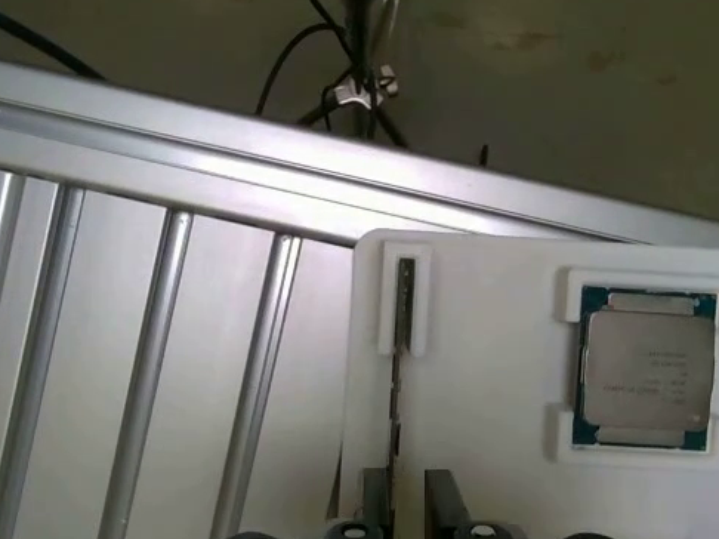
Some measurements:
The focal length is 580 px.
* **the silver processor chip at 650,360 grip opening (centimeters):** 4
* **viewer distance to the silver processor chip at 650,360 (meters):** 0.19
